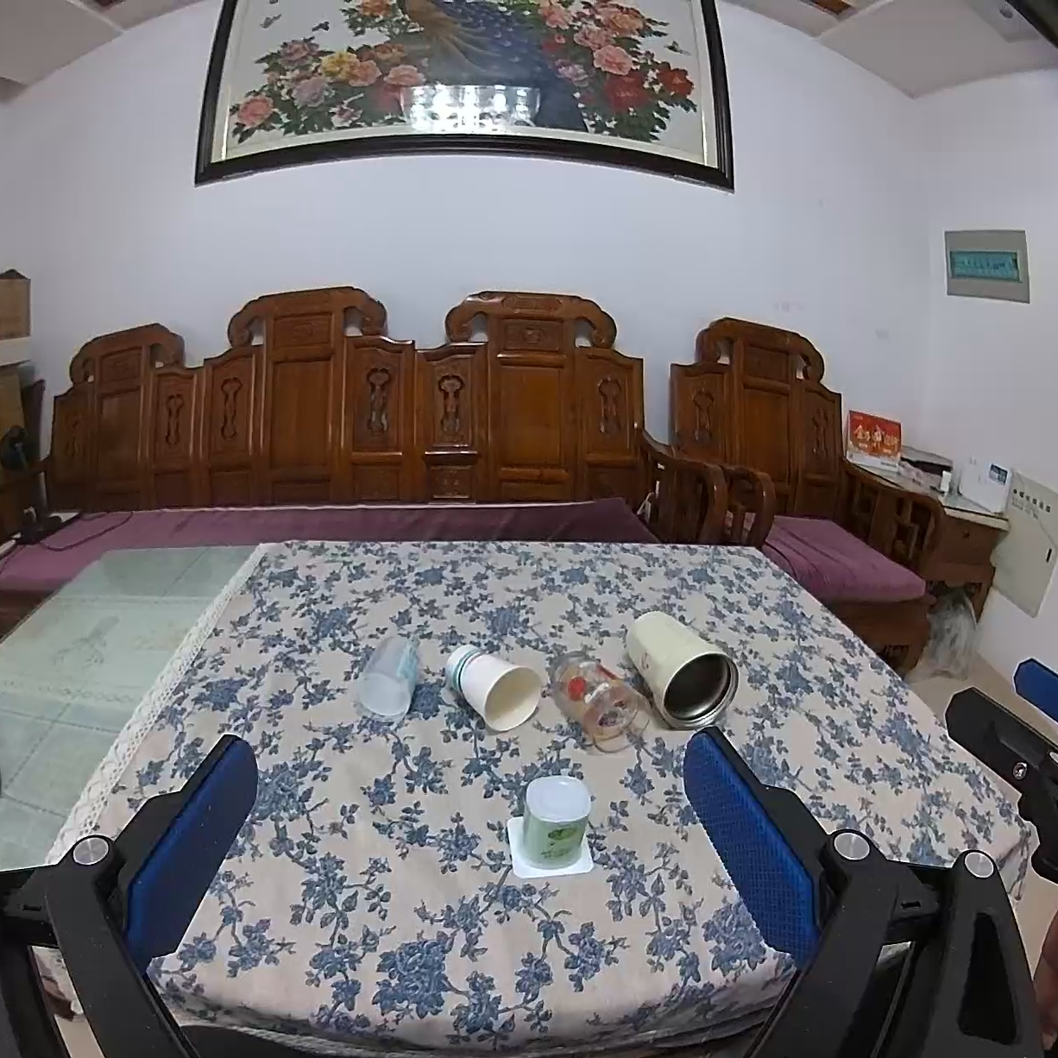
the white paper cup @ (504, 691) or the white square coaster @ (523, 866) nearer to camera the white square coaster
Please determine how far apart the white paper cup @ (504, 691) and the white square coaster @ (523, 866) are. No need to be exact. approx. 18 centimeters
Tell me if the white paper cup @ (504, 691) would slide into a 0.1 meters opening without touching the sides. yes
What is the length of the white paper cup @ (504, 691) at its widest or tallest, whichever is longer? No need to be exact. approx. 10 centimeters
